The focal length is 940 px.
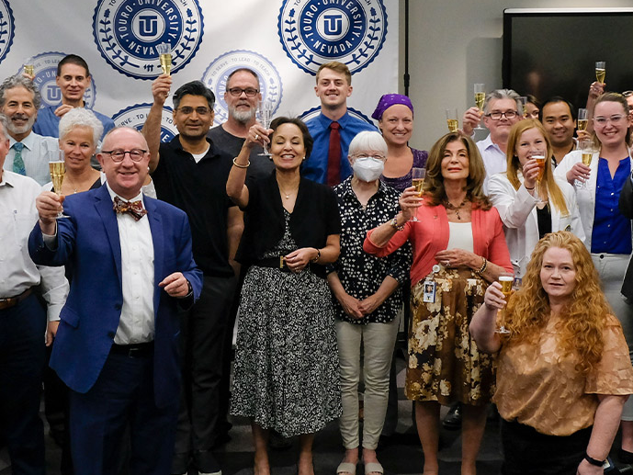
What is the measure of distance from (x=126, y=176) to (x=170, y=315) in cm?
52

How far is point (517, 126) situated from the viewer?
4372 millimetres

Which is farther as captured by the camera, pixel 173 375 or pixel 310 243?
pixel 310 243

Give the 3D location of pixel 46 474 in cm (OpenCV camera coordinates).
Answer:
(-120, 105, 411)

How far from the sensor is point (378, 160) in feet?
13.5

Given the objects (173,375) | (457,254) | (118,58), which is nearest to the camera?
(173,375)

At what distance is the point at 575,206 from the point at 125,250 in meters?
2.16

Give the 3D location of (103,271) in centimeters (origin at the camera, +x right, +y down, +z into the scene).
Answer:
(-71, 11, 310)

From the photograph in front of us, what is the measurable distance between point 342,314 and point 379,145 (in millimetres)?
757

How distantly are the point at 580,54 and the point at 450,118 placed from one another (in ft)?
10.0

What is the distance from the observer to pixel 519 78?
7078 millimetres

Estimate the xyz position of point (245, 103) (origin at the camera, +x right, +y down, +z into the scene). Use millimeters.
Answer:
(-358, -672, 4689)

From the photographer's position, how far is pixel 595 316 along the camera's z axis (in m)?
3.54

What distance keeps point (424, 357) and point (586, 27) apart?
13.2 ft

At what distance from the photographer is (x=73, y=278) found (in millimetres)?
3169

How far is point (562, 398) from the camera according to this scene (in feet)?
11.6

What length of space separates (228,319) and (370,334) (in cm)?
67

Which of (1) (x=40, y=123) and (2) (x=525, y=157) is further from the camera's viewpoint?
(1) (x=40, y=123)

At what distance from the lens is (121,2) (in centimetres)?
679

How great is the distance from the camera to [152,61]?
684 centimetres

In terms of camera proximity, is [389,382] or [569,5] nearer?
[389,382]

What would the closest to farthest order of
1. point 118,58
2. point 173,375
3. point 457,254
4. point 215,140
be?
1. point 173,375
2. point 457,254
3. point 215,140
4. point 118,58

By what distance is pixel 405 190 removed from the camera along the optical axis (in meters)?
3.70
